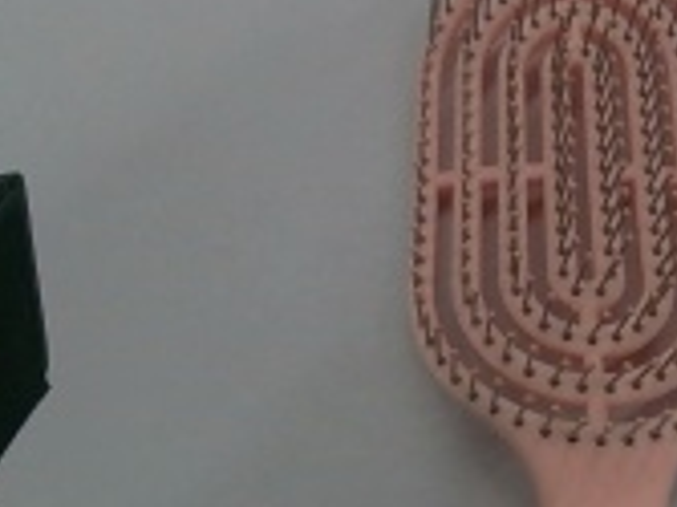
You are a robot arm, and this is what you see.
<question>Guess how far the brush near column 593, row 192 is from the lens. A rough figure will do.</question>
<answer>19 cm</answer>
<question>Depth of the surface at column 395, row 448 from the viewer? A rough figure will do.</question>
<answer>18 cm</answer>
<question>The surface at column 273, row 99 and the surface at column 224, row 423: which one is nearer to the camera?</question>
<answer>the surface at column 224, row 423</answer>
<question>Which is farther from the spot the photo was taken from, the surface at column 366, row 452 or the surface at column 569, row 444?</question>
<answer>the surface at column 366, row 452</answer>
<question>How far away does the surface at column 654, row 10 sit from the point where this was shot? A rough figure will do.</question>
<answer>20 cm</answer>
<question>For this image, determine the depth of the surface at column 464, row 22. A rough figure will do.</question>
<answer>21 cm</answer>
